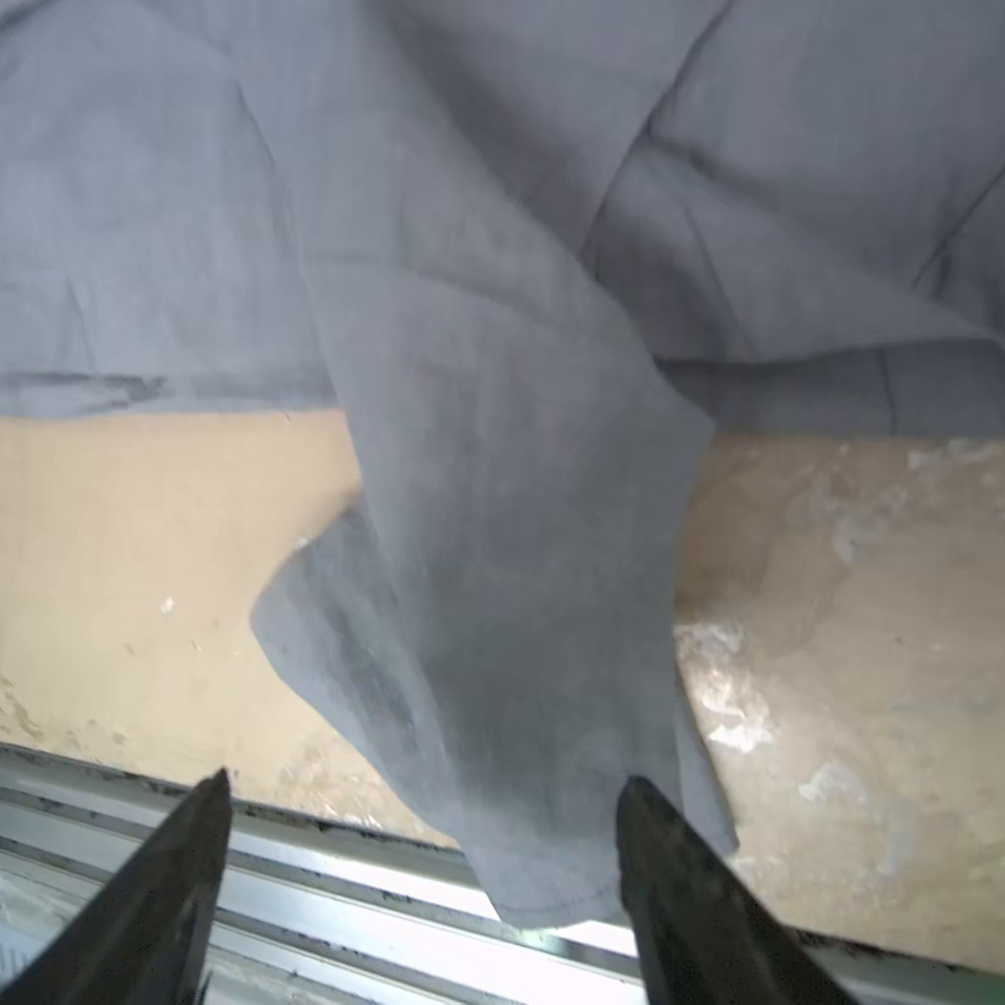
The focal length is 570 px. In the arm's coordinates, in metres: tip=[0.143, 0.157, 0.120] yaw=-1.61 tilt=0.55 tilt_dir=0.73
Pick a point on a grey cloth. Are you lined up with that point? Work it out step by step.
Grey cloth: pixel (764, 179)
Going straight down, the gripper lands at: (543, 624)
Offset right in the picture ≈ 0.059 m
Offset up in the picture ≈ 0.123 m
Picture right, in the arm's axes = (cos(yaw), sin(yaw)) = (cos(-1.61), sin(-1.61)) = (-0.039, -0.999)
Picture up, in the arm's axes = (-sin(yaw), cos(yaw)) = (0.999, -0.039)
Move = offset right * picture right + offset up * picture up = 0.059 * (-0.039, -0.999) + 0.123 * (0.999, -0.039) = (0.121, -0.064) m
New position = tip + move = (0.143, 0.157) + (0.121, -0.064) = (0.264, 0.093) m
Distance to move = sqrt(0.121^2 + (-0.064)^2) = 0.137 m
Lined up (within 0.02 m)? 0.137 >= 0.02, so no
